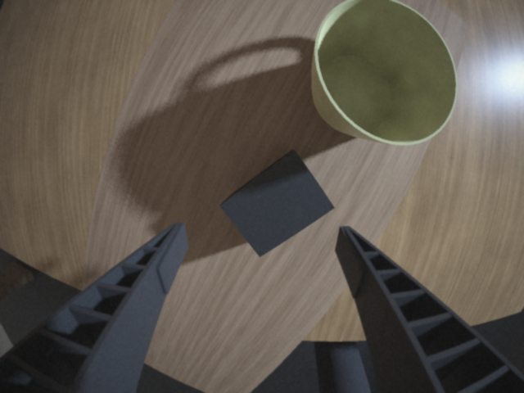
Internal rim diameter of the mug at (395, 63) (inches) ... 3.2
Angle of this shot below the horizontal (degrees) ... 77
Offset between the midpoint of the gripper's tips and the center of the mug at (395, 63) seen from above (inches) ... 4.1
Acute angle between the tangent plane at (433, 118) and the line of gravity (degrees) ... 4
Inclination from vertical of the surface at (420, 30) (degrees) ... 3
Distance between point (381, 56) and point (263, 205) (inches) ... 5.8
